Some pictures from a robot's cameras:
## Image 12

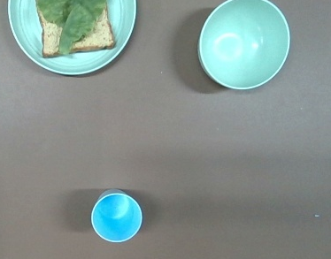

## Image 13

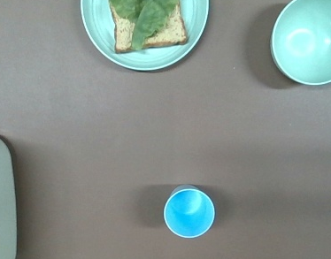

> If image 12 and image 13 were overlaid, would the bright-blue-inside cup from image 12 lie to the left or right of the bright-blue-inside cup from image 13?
Left.
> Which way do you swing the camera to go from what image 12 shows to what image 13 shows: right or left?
Left.
